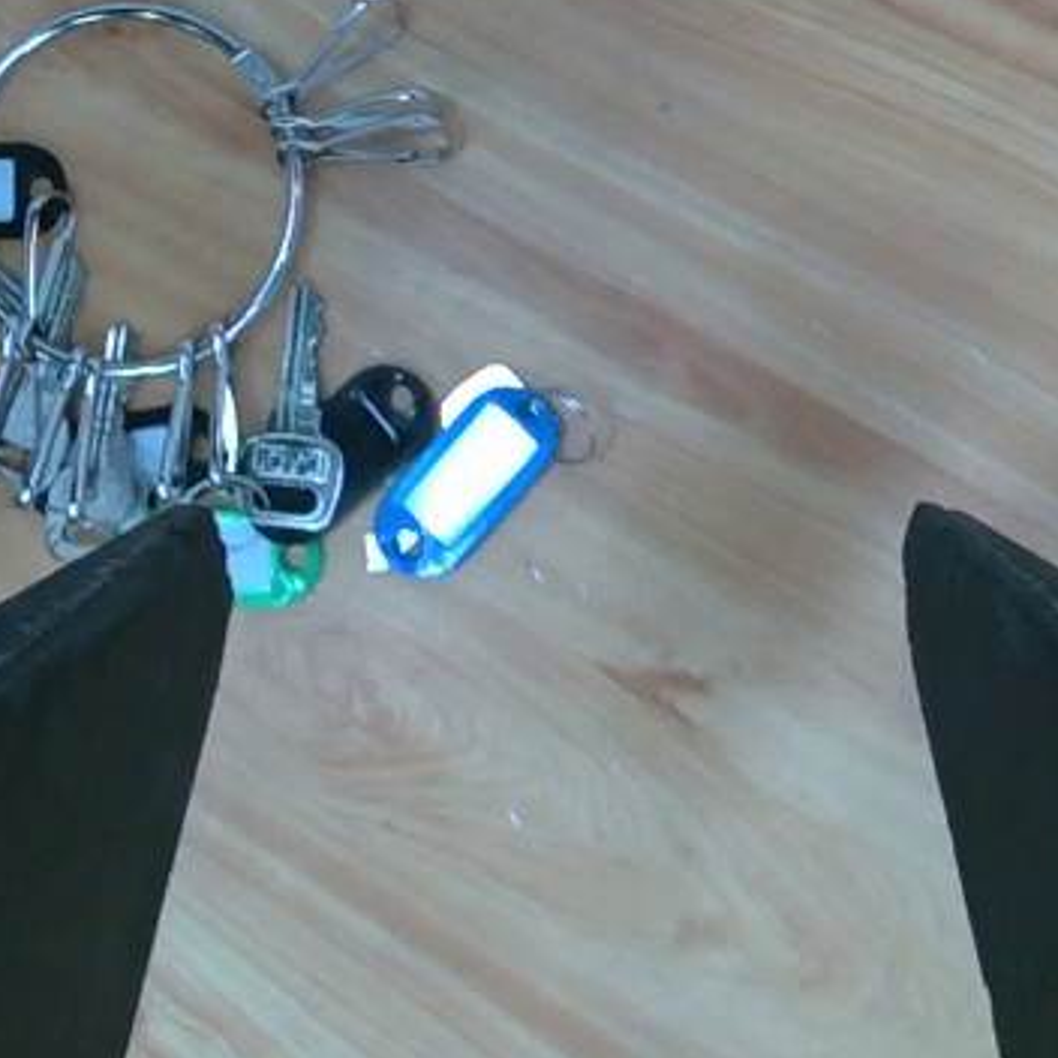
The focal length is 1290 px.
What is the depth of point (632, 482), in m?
0.277
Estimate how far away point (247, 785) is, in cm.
28.9
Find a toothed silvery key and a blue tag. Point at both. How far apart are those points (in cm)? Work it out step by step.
Toothed silvery key: pixel (287, 458), depth ≈ 28.2 cm
Blue tag: pixel (491, 458), depth ≈ 27.5 cm
Gap in the image plane ≈ 4.5 cm
Depth gap = 28.2 − 27.5 = 0.7 cm
Distance = √(gap in the image plane² + depth gap²) = √(4.5² + 0.7²) = 4.6 cm
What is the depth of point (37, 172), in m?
0.292
